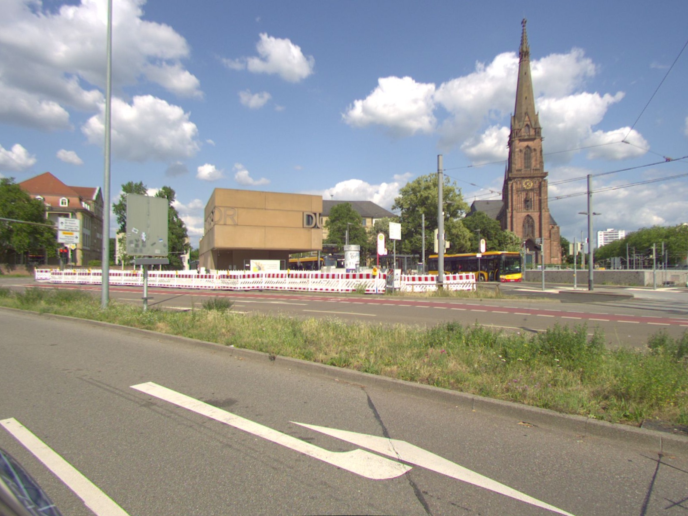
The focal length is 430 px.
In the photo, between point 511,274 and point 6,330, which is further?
point 511,274

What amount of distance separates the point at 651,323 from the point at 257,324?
1009cm

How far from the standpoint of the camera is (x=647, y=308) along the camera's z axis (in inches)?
611

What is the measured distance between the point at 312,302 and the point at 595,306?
36.8 ft

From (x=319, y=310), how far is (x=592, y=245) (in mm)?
20395

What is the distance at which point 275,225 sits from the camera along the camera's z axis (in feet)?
119

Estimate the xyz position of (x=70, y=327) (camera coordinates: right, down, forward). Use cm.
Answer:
(-644, 160, 1024)

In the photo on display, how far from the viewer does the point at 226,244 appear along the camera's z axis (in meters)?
34.7

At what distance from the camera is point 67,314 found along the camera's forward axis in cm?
1187

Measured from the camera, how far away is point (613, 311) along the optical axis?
14.4 m

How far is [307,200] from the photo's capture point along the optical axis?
1472 inches

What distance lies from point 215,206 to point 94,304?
869 inches

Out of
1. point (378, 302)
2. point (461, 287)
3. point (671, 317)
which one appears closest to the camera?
point (671, 317)

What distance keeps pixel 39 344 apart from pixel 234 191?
28022mm

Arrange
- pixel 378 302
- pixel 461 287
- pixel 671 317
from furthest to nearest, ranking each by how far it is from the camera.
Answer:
1. pixel 461 287
2. pixel 378 302
3. pixel 671 317

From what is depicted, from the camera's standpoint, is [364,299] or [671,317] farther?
[364,299]

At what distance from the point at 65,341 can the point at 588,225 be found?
2788cm

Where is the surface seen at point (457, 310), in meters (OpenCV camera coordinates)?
(3.79, 1.71, 14.32)

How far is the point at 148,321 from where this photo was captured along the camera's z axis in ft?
32.1

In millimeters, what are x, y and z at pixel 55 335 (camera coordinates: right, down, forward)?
(-6043, 1574, 9092)

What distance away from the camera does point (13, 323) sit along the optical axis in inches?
450

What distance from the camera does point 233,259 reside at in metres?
38.4

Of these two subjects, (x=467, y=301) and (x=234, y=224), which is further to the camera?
(x=234, y=224)
